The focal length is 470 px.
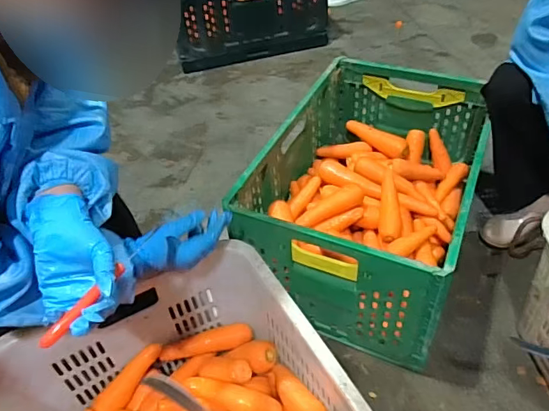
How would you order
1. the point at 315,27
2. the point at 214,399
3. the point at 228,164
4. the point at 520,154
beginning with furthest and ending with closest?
the point at 315,27, the point at 228,164, the point at 520,154, the point at 214,399

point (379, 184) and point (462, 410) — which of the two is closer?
point (462, 410)

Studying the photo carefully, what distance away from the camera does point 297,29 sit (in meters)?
1.84

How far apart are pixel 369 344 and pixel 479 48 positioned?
1.36 meters

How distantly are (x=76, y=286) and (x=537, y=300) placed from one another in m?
0.74

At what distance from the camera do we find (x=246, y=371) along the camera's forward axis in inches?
30.28

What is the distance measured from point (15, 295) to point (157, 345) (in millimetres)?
318

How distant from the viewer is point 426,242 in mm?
1001

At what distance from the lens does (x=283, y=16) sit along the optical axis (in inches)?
71.20

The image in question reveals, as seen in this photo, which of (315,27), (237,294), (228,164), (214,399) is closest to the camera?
(214,399)

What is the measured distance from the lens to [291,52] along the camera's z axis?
1912 mm

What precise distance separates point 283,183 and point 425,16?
4.713 ft

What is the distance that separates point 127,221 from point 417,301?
19.52 inches

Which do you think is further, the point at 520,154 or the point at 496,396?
the point at 520,154

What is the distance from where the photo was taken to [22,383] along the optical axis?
0.69 meters

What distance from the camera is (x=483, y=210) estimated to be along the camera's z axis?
118.1 cm

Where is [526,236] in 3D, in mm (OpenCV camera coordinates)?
(430, 53, 798)

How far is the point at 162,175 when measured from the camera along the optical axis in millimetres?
1379

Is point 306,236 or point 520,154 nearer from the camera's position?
point 306,236

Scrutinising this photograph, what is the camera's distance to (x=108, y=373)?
2.608ft

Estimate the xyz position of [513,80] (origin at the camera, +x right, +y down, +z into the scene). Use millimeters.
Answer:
(448, -234, 877)

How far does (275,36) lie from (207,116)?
0.49m

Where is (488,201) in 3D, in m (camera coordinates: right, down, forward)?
(0.548, -0.009, 1.198)
